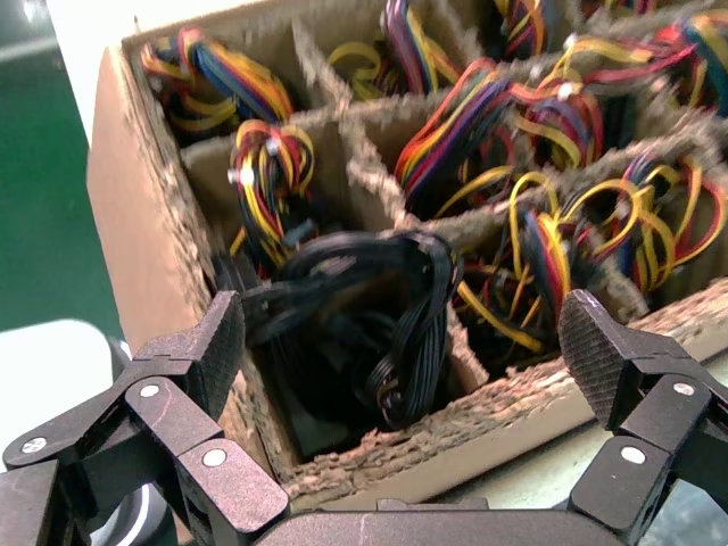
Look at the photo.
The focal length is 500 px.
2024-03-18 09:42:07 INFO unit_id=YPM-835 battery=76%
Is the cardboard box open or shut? Open
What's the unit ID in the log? The unit ID in the log is YPM-835.
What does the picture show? A robot gripper is over a worn cardboard box whose compartments hold black and multicoloured cable bundles.
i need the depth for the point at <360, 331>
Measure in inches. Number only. 9.7
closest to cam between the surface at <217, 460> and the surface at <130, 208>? surface at <217, 460>
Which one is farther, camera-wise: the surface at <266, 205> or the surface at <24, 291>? surface at <24, 291>
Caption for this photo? Bundles of cables sorted into a divided cardboard box, seen between gripper fingers.
